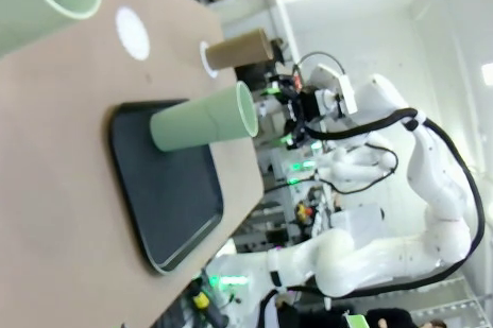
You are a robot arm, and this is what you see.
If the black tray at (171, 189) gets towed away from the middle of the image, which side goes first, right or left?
left
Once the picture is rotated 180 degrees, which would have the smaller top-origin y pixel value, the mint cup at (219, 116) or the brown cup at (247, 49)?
the mint cup
